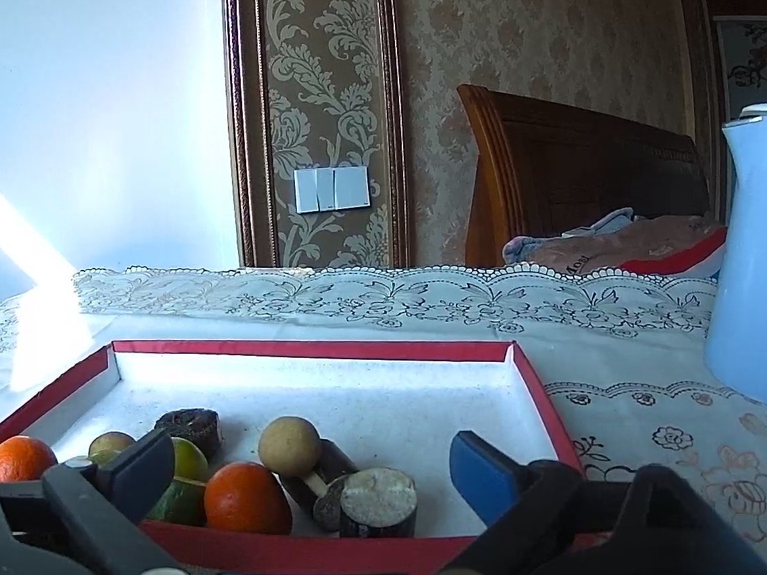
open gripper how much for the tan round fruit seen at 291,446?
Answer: 1.1 inches.
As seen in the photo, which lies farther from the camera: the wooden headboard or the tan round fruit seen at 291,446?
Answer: The wooden headboard.
